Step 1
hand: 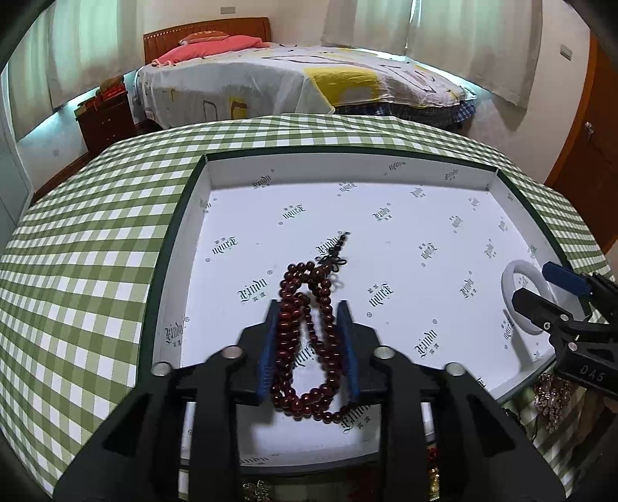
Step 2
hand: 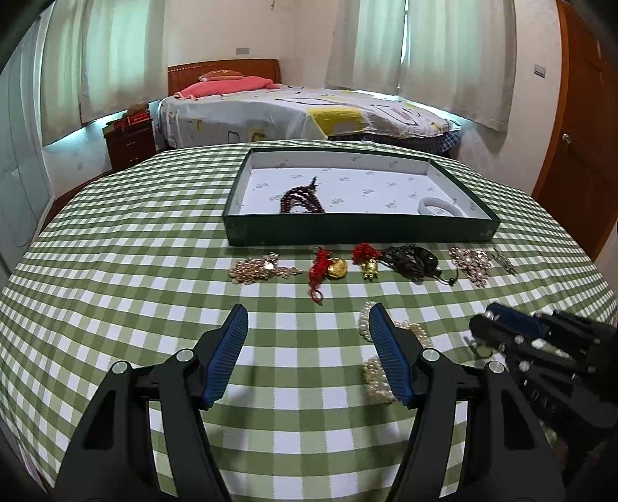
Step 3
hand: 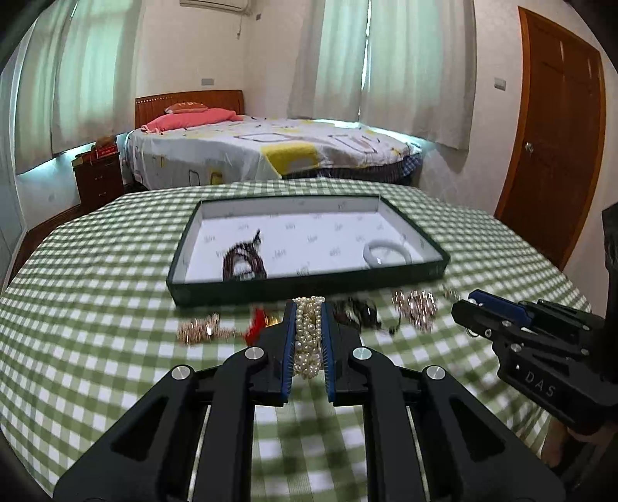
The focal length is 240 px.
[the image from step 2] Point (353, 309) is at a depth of 17.3 cm.
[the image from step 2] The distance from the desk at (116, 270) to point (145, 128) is 201.8 cm.
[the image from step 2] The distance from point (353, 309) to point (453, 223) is 15.3 cm.
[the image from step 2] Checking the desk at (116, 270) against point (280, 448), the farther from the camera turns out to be the desk at (116, 270).
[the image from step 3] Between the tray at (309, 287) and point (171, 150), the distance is 108.8 cm.
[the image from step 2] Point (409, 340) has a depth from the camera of 8.4 cm.
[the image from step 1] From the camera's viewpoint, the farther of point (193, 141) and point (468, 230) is point (193, 141).
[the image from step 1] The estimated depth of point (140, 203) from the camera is 18.8 cm.
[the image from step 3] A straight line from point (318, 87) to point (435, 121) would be 104.0 cm long.
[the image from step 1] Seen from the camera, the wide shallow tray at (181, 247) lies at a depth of 13.1 cm.
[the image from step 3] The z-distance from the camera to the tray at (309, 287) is 23.3 cm.
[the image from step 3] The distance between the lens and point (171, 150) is 93.1 cm.
